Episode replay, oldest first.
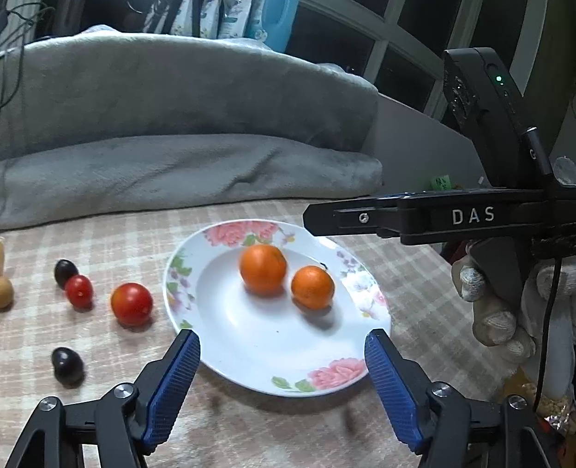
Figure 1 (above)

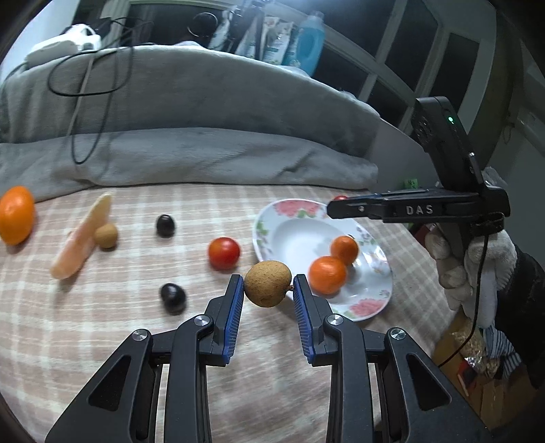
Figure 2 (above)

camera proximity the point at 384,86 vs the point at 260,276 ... point at 260,276
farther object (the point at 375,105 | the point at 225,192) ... point at 375,105
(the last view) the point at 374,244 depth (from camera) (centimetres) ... 26.1
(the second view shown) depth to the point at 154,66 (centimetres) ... 19.1
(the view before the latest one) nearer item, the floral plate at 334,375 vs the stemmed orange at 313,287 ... floral plate
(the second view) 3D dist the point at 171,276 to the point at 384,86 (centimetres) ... 177.2
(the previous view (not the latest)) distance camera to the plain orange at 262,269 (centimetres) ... 22.0
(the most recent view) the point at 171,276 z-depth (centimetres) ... 17.8
